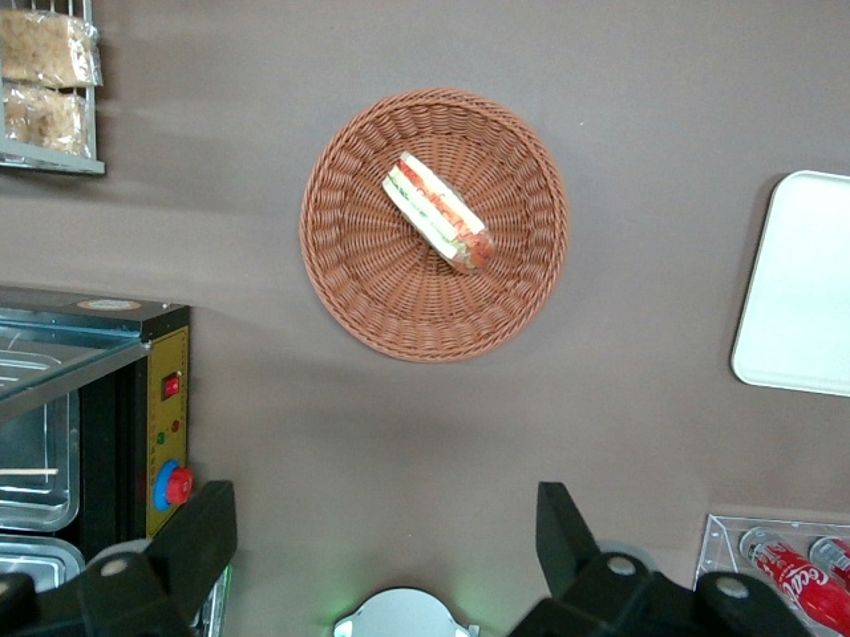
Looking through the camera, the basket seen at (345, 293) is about 59.5 cm away.
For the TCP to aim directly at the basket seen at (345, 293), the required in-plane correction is 8.1 cm left and 1.6 cm up.
